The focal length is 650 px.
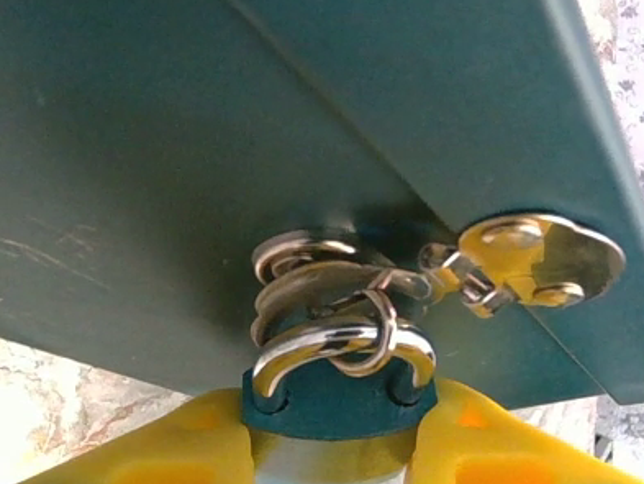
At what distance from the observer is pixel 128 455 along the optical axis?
73 mm

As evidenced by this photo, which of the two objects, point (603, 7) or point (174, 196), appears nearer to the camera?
point (174, 196)

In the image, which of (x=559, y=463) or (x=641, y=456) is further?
(x=641, y=456)

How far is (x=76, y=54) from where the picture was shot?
0.050m

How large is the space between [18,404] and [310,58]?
0.123 metres

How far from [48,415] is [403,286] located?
10.6 centimetres

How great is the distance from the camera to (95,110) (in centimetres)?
5.6

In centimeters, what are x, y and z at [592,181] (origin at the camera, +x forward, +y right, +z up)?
(6.3, 2.7, 0.6)

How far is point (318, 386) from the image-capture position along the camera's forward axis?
3.21 inches

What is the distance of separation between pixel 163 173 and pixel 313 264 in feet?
0.065

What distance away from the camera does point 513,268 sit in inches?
2.87

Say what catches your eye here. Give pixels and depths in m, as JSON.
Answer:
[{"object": "padlock", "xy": [328, 407], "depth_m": 0.080}, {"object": "box", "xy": [115, 40], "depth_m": 0.049}]

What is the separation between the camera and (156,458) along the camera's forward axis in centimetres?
7.3

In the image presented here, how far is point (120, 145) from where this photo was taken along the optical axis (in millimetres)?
60

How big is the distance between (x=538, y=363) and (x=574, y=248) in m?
0.053

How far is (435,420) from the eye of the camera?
81mm

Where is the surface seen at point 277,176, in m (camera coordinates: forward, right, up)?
(0.064, -0.004, 0.007)

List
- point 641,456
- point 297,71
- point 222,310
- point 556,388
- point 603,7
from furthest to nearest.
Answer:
point 641,456
point 603,7
point 556,388
point 222,310
point 297,71
